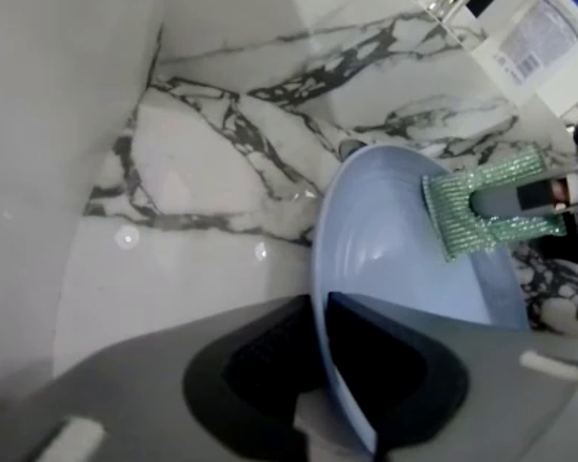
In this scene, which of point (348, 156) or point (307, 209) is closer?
point (307, 209)

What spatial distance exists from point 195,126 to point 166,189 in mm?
53

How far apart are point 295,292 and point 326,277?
0.02 m

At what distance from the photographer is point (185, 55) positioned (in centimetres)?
12.6

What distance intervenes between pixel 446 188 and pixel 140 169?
0.775 ft

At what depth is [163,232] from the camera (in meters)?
0.10

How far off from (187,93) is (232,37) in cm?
5.4

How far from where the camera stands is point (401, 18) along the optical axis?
3.84 inches

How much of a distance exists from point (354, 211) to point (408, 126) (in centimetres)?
14.4

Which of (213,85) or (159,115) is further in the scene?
(213,85)

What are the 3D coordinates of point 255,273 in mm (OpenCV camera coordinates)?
(-17, 23, 118)

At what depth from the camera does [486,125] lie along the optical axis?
0.614 ft

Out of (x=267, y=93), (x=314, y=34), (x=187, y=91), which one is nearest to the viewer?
(x=314, y=34)

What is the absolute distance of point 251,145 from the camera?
147mm

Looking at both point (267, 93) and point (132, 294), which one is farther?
point (267, 93)

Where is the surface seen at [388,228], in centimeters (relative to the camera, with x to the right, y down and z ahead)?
(7.3, -0.1, 15.3)

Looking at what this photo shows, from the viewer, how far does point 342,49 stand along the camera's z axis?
0.12m

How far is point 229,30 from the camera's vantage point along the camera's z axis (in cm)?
11.1

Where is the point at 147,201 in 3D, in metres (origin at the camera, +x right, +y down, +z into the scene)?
(-0.075, -0.013, 0.106)

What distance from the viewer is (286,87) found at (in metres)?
0.16

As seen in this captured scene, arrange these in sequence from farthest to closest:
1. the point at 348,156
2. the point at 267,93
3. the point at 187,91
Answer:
1. the point at 348,156
2. the point at 267,93
3. the point at 187,91

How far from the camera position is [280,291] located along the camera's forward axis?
12.0 cm

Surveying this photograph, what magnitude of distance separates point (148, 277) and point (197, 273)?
23mm
